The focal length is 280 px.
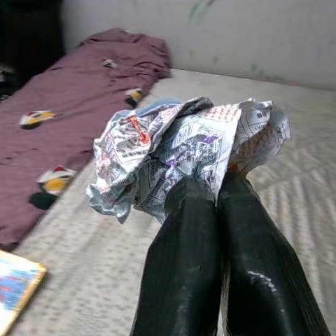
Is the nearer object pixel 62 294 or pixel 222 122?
pixel 222 122

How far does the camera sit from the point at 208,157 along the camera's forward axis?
99mm

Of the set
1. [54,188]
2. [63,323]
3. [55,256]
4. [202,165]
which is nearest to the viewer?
[202,165]

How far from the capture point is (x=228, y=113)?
10.6 cm

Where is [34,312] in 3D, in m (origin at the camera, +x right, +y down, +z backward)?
(-0.200, 0.218, -0.446)

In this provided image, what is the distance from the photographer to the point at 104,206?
12.6 cm

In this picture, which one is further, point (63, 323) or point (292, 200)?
point (292, 200)

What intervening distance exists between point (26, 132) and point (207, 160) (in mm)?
841

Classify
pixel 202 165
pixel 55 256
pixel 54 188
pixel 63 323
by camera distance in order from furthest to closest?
pixel 54 188 > pixel 55 256 > pixel 63 323 > pixel 202 165

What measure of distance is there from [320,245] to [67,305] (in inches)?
18.40

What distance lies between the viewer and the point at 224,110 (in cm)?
10.9

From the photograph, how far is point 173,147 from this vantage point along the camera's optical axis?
11.4 centimetres

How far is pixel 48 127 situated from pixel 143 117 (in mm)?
800

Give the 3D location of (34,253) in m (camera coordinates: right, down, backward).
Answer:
(-0.237, 0.153, -0.527)

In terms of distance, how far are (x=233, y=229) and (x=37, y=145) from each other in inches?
31.18

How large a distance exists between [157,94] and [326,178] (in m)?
0.672

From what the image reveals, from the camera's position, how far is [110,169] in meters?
0.117

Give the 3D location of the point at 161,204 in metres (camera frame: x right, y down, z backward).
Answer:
(-0.002, 0.015, -0.121)

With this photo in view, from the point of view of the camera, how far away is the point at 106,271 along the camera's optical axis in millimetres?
500

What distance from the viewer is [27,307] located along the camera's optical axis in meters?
0.452

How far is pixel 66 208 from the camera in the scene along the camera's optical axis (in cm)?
61.8

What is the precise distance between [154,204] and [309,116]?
3.429 ft

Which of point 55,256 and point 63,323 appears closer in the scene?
point 63,323
